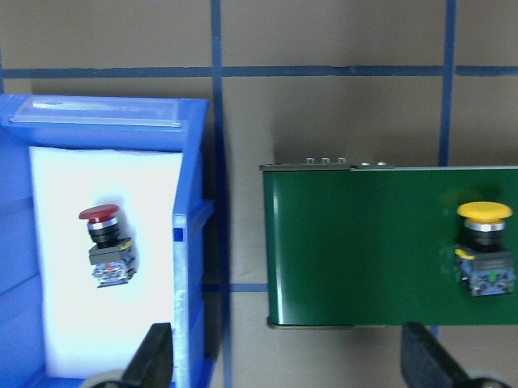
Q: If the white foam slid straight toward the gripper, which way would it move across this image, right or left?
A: right
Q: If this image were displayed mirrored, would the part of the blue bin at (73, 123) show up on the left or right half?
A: right
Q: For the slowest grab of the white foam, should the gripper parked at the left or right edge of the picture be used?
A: right
